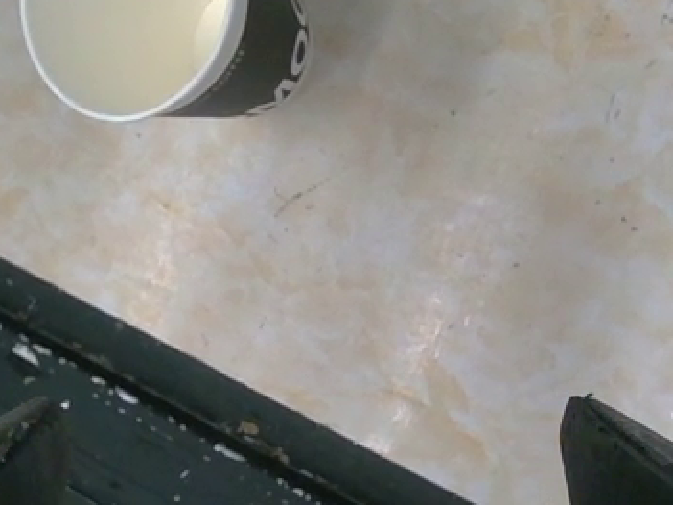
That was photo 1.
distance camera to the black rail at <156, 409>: 42.5 cm.
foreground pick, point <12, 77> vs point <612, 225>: Point <612, 225>.
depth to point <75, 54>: 31.8 cm.
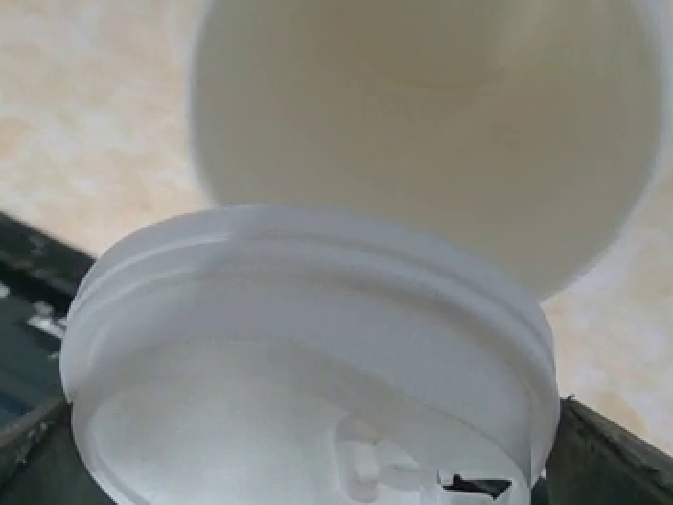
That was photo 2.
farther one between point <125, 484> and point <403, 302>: Point <125, 484>.
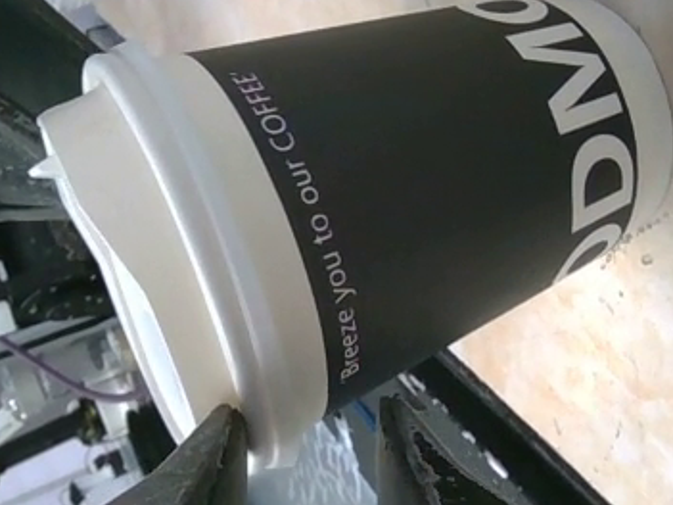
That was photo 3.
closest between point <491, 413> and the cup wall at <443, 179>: The cup wall at <443, 179>.
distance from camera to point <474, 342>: 30.3 cm.
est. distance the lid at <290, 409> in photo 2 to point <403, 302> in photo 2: 2.4 cm.
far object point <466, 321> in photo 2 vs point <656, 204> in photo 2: Point <656, 204> in photo 2.
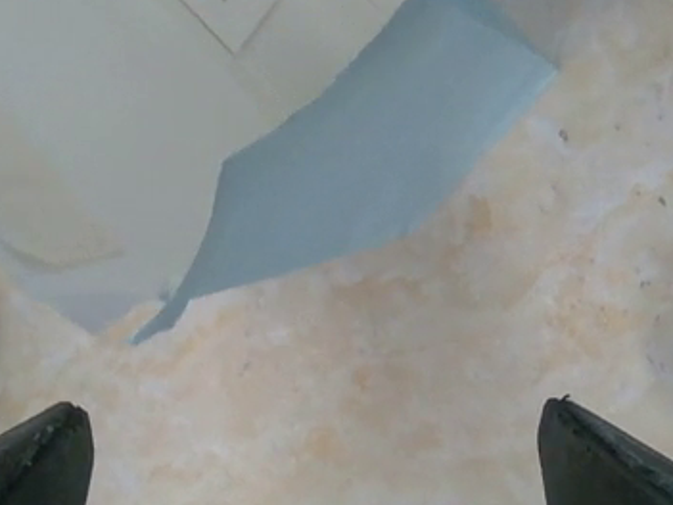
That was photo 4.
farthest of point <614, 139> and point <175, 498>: Point <175, 498>.
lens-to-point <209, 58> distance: 45.2 cm.
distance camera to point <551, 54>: 40.6 cm.
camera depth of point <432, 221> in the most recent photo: 43.9 cm.
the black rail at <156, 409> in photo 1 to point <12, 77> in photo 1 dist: 19.1 cm.
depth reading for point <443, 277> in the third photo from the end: 11.3 cm.
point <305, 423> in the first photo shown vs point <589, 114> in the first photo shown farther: Point <305, 423> in the first photo shown.
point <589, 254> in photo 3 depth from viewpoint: 18.5 cm.
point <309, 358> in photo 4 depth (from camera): 47.6 cm.
